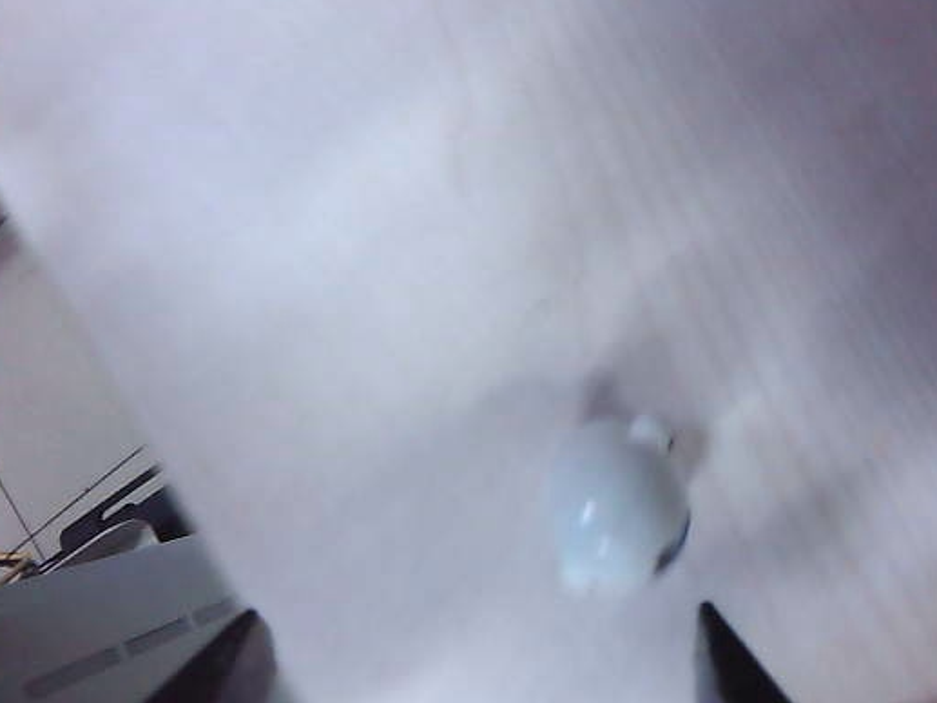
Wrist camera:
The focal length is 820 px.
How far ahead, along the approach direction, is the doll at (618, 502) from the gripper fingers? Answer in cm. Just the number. 1.9
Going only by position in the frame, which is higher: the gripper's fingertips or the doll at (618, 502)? the doll at (618, 502)
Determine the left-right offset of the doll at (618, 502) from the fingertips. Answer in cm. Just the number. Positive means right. 1.6
